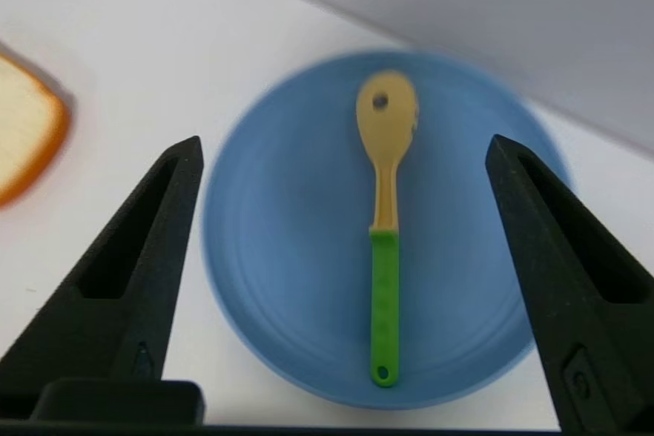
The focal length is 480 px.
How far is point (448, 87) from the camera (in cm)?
30.5
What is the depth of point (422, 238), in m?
0.284
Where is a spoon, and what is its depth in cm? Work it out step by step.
Position in the image: (388, 107)
Opposite edges: (387, 70), (387, 386)
Size in pixels = 386 − 70 = 316 px
Real size ≈ 18.7 cm
Depth = focal length × real size / size in pixels = 480 × 18.7 / 316 = 28.4 cm
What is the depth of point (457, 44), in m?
0.302
